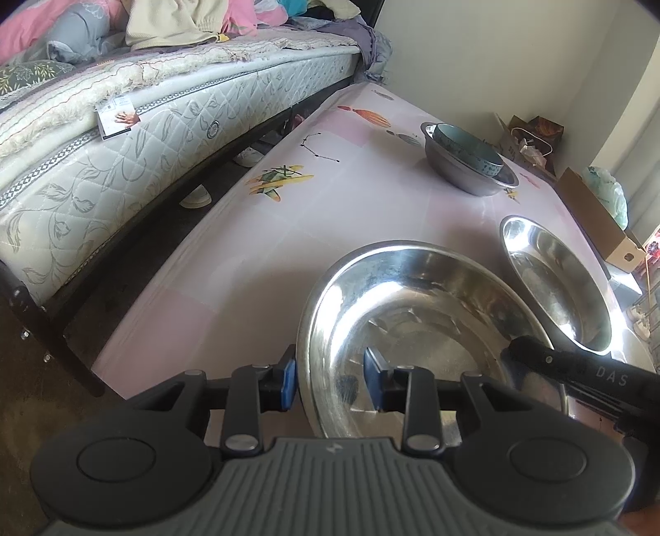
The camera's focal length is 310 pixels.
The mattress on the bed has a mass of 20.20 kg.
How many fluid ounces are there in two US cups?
16 fluid ounces
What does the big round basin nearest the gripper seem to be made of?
It seems to be made of shiny metal, probably stainless steel.
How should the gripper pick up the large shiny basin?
Pinch it firmly by the rim and lift slowly, keeping it level so it doesn't tip or slip.
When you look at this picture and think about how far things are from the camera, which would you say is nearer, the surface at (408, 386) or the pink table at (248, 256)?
surface at (408, 386)
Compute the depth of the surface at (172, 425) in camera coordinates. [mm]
61
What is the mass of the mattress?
20.20 kg
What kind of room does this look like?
It looks like a bedroom, with a mattress on a dark bed frame along one side.
